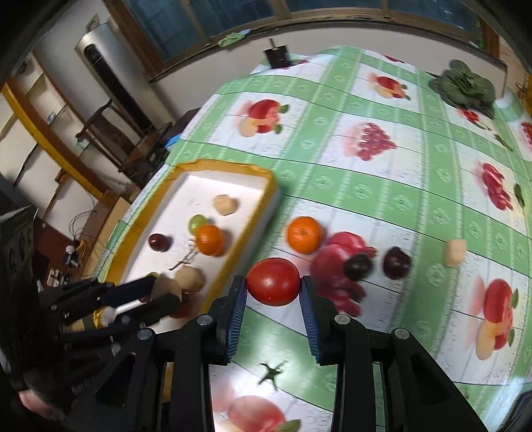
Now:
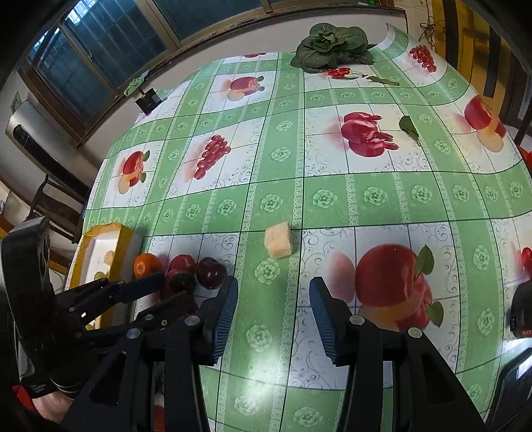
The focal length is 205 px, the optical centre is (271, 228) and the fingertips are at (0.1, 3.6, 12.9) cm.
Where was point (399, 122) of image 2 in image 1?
[513, 187]
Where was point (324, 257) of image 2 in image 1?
[471, 275]
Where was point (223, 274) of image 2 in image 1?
[408, 269]
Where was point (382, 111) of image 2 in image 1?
[503, 171]
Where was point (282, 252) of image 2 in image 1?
[457, 263]
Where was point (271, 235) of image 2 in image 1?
[455, 246]
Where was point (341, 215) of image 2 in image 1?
[483, 247]
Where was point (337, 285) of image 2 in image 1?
[475, 299]
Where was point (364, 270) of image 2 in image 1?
[490, 294]
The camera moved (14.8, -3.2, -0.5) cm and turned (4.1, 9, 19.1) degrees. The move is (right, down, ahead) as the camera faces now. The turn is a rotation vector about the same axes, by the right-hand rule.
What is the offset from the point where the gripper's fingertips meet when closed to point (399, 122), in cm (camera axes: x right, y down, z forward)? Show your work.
Match in image 1: (513, 187)
Lens distortion: too large to triangulate
Depth by eye: about 20.0 cm
Right of the camera: about 16.5 cm
Down from the camera: about -13.8 cm
Offset = (right, down, depth) - fingertips = (16.5, -13.8, 20.0) - (0.1, 3.6, 12.9) = (16.4, -17.4, 7.1) cm
Would the fingertips close on that exact spot? no
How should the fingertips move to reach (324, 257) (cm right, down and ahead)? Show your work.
Match in image 1: (471, 275)
Lens distortion: too large to triangulate
Depth by eye: about 16.5 cm
Right of the camera = (x - centre x) * depth / focal length = (324 - 271) * 16.5 / 205 = 4.3 cm
Down from the camera = (y - centre y) * depth / focal length = (257 - 228) * 16.5 / 205 = 2.3 cm
Offset = (right, down, depth) - fingertips = (4.3, 2.3, 16.5) - (0.1, 3.6, 12.9) = (4.2, -1.3, 3.6) cm
Would the fingertips close on that exact spot? no
